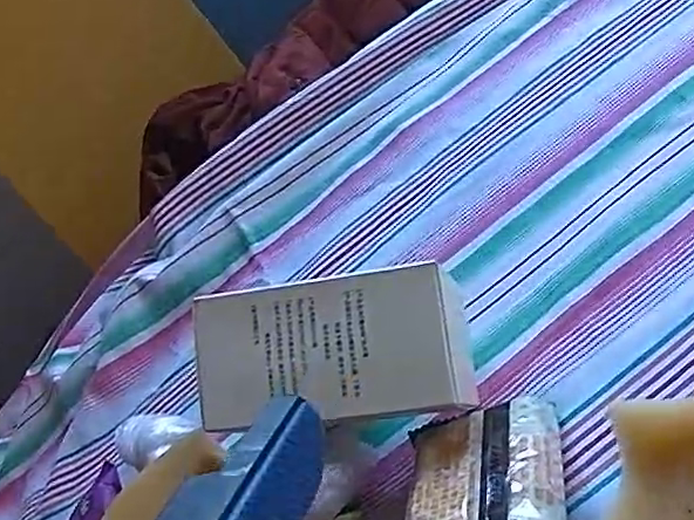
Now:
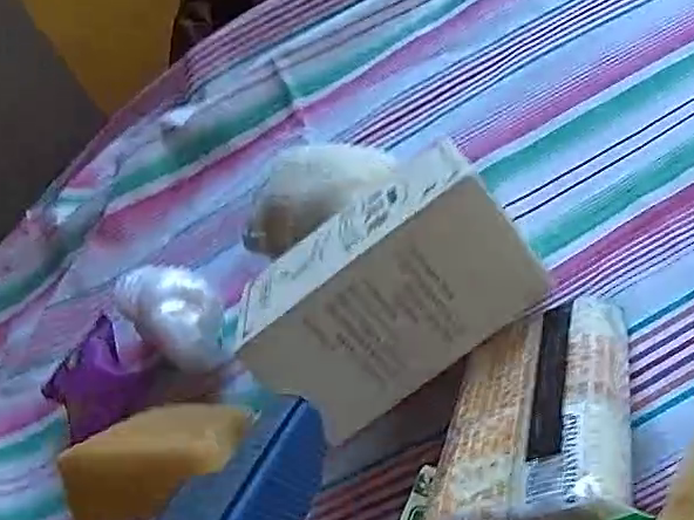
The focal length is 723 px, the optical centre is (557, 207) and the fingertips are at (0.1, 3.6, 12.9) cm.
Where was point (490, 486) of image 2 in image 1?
out of view
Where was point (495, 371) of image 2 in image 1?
[442, 471]
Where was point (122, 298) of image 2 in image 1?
[122, 446]
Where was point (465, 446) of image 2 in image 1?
out of view
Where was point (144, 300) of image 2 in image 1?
[141, 446]
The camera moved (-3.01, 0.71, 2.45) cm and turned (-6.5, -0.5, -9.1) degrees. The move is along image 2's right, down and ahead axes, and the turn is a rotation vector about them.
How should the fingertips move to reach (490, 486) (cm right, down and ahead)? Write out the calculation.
In image 1: out of view, so can't triangulate
Depth by eye ~ 16.2 cm
Right of the camera ~ -1.6 cm
Down from the camera ~ 6.6 cm
From the fingertips = (right, down, depth) - fingertips = (-1.6, 6.6, 16.2) - (0.1, 3.6, 12.9) = (-1.7, 3.0, 3.3) cm
Would closing now pinch that exact spot? no
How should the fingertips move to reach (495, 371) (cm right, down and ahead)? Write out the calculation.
In image 1: (442, 471)
Lens distortion: too large to triangulate
Depth by eye ~ 20.5 cm
Right of the camera = (x - centre x) * depth / focal length = (495 - 557) * 20.5 / 723 = -1.8 cm
Down from the camera = (y - centre y) * depth / focal length = (371 - 207) * 20.5 / 723 = 4.7 cm
From the fingertips = (right, down, depth) - fingertips = (-1.8, 4.7, 20.5) - (0.1, 3.6, 12.9) = (-1.9, 1.1, 7.6) cm
Would closing now pinch that exact spot? no
